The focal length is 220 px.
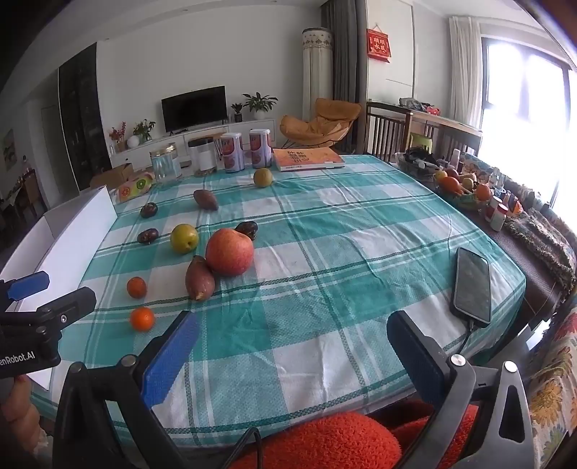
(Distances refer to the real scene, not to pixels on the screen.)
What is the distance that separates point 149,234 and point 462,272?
0.557 meters

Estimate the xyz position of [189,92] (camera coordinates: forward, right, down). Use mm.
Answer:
(2097, -1312, -1997)

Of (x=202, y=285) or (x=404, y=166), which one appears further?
(x=404, y=166)

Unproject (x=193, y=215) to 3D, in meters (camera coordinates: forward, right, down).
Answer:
(0.443, -0.214, -0.070)

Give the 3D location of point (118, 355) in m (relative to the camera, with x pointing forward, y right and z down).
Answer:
(0.193, -0.222, 0.137)

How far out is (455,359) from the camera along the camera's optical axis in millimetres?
61

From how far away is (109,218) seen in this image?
16.72 inches

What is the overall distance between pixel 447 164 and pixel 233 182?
984mm

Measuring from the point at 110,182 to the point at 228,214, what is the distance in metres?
2.823

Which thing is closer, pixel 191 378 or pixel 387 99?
pixel 191 378

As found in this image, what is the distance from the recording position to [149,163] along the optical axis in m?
2.357

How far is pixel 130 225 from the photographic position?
0.432 meters

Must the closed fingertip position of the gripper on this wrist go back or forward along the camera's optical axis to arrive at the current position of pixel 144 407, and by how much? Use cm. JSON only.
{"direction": "back", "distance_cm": 8.8}

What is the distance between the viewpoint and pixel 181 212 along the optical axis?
45.9 cm

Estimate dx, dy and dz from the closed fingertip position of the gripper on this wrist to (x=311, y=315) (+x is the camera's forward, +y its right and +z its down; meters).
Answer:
(0.127, 0.022, 0.043)

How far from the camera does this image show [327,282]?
296 mm

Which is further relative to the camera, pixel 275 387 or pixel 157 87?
pixel 157 87

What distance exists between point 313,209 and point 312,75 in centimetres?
272.5

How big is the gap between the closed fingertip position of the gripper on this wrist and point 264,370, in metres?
0.118

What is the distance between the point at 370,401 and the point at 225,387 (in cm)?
14.7

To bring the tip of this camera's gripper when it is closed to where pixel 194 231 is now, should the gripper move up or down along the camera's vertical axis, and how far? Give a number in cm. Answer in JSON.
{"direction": "up", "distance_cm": 6.5}

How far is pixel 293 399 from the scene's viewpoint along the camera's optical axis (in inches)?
6.97

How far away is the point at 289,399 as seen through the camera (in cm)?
17.7

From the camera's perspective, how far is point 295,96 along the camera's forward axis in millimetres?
2518

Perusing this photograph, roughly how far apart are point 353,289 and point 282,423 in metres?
0.189

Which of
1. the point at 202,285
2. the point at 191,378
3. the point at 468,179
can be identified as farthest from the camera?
the point at 468,179

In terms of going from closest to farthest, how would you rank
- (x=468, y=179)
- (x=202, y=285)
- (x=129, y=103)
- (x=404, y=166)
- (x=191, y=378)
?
(x=191, y=378) < (x=202, y=285) < (x=468, y=179) < (x=404, y=166) < (x=129, y=103)
